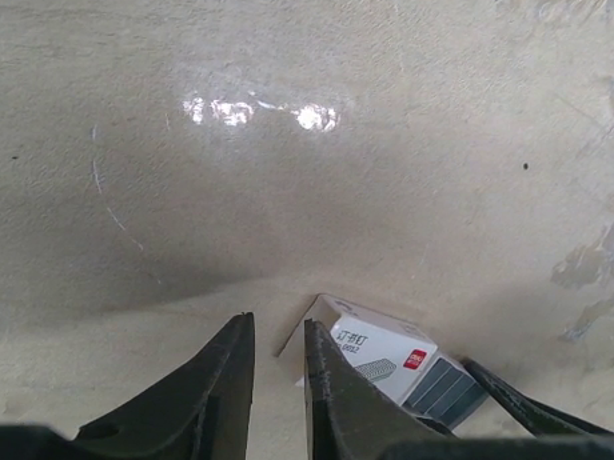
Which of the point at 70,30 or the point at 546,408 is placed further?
the point at 546,408

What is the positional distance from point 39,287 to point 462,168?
135 mm

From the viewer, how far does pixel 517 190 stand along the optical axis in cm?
19.5

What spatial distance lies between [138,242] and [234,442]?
66 millimetres

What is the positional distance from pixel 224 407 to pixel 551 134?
158 mm

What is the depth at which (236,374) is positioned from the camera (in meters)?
0.103

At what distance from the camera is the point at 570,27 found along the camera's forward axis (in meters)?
0.165

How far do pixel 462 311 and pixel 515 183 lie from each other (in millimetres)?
60

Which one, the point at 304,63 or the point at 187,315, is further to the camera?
the point at 187,315

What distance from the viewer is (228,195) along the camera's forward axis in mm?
146

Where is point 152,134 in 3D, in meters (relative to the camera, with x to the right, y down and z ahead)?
(-0.038, -0.024, 0.128)

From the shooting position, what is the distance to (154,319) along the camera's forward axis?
0.514ft

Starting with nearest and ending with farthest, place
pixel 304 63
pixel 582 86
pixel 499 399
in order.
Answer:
pixel 304 63, pixel 582 86, pixel 499 399

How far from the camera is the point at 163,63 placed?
0.121m

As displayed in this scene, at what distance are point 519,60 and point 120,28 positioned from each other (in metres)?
0.119

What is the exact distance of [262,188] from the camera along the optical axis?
5.87 inches

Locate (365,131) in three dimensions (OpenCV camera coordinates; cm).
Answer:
(1.7, -2.9, 15.3)

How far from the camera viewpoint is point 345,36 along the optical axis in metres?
0.136

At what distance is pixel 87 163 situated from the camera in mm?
125

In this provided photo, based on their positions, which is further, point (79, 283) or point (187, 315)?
point (187, 315)

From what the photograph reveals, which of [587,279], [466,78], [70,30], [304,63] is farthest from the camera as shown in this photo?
[587,279]

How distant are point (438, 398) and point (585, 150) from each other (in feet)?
0.384

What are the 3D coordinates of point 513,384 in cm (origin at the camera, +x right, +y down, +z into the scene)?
(11.1, 8.3, 27.6)
